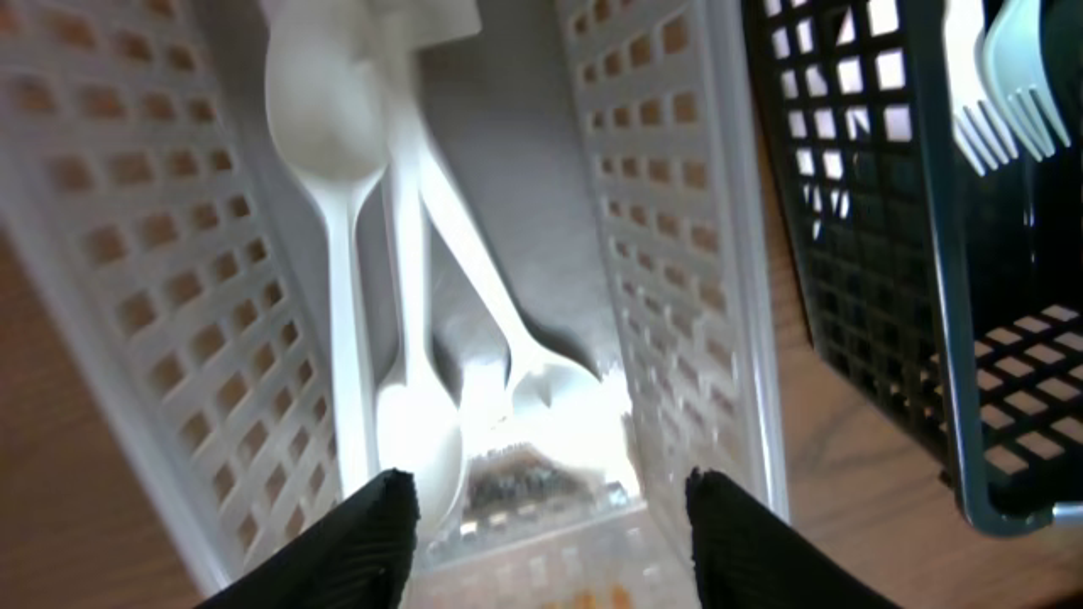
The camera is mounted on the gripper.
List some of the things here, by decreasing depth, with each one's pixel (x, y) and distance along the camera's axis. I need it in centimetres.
1. white plastic spoon: [538, 378]; 20.4 cm
2. white plastic spoon: [418, 423]; 19.9 cm
3. white plastic fork: [980, 131]; 19.7 cm
4. white plastic fork: [1014, 75]; 19.1 cm
5. white plastic spoon: [325, 117]; 16.8 cm
6. black plastic basket: [948, 295]; 12.4 cm
7. white plastic basket: [137, 208]; 11.4 cm

